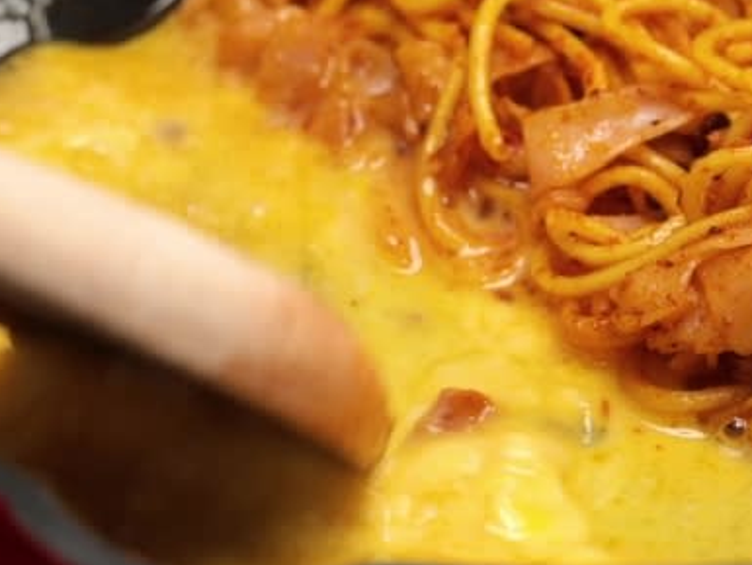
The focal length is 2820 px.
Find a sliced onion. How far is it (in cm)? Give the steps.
Position in the image: (594, 131)
Opposite edges: (526, 157), (674, 102)
Size in pixels = √((674 - 526)² + (157 - 102)²) = 158 px
Actual size ≈ 4.0 cm
Distance = focal length × actual size / size in pixels = 2820 × 4.0 / 158 = 71.4 cm
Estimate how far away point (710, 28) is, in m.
0.732
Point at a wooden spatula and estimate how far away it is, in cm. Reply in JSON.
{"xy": [34, 237], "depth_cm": 51.2}
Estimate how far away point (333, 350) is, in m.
0.543
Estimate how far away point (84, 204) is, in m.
0.518
